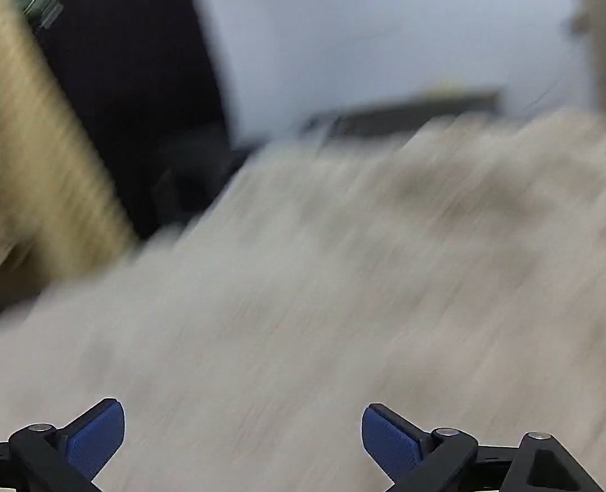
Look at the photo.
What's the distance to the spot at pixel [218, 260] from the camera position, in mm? Depth: 393 mm.
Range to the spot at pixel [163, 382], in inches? The spot at pixel [163, 382] sits about 8.9 in away.
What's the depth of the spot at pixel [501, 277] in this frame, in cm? About 24.5 cm from the camera.
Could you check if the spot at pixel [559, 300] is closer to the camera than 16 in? yes
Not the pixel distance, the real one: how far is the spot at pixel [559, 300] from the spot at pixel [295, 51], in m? Approximately 2.318 m.
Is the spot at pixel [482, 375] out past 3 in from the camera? yes
